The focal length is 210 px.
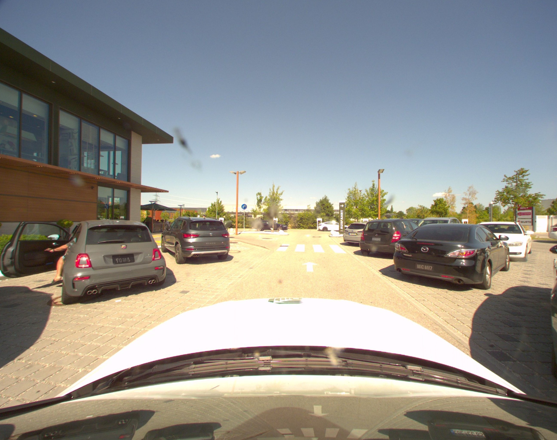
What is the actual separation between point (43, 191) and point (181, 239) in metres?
11.5

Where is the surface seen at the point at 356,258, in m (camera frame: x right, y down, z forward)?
(2.91, 1.55, 8.21)

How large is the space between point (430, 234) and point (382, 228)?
2.76m

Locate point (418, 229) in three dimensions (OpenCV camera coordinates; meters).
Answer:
(3.62, 0.29, 5.54)

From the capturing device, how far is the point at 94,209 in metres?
14.6

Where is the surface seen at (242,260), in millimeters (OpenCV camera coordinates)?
(-1573, 1591, 8116)

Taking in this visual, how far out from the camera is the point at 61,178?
41.8 feet

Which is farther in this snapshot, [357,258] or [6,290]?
[357,258]

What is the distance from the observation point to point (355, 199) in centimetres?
2038

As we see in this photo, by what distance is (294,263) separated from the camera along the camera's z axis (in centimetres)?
736

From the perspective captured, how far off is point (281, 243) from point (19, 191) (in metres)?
14.3

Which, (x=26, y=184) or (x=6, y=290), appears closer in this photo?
(x=6, y=290)

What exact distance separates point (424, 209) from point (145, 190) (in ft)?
193

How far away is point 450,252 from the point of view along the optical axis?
14.6 feet

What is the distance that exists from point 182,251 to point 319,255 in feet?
18.0

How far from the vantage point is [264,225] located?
25998 millimetres

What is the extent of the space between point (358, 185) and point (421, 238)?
53.5ft

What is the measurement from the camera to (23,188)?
10934 millimetres

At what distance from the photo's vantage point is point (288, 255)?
911cm

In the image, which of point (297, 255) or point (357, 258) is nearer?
point (357, 258)

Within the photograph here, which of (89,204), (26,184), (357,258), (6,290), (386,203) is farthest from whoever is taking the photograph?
(386,203)

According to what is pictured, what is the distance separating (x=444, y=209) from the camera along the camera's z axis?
35615 millimetres

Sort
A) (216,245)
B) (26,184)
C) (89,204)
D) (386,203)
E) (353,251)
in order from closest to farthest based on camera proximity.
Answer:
(216,245) < (353,251) < (26,184) < (89,204) < (386,203)
